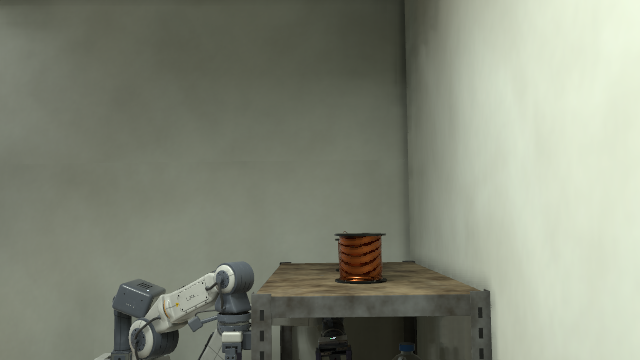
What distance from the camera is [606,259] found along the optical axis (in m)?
0.675

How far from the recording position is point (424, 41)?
5.841ft

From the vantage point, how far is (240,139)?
83.69 inches

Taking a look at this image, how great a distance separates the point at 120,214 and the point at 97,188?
123 millimetres

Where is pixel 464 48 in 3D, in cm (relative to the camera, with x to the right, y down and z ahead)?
(31.4, -28.6, 130.5)

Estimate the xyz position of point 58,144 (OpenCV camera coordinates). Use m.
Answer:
(-0.923, -0.125, 2.121)

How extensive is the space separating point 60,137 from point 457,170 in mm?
1444

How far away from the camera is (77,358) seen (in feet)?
6.791

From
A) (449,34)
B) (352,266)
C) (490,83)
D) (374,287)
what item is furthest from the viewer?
(449,34)

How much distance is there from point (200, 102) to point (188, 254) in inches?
21.16

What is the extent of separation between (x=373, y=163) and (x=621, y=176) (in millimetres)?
1489

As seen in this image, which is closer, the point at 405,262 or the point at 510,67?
the point at 510,67

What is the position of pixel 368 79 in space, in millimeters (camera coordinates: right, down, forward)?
(173, -358, 2143)

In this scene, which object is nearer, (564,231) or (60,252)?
(564,231)

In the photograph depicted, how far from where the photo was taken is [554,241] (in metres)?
0.823

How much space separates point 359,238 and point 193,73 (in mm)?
1093

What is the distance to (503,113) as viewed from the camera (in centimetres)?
103.9

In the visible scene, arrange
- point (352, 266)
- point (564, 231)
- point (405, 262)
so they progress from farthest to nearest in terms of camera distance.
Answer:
point (405, 262) → point (352, 266) → point (564, 231)

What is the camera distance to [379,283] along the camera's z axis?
4.363ft

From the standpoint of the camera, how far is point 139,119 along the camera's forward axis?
83.82 inches

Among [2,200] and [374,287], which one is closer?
[374,287]

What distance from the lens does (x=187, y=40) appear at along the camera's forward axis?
2.150 metres

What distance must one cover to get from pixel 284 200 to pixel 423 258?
0.546 meters
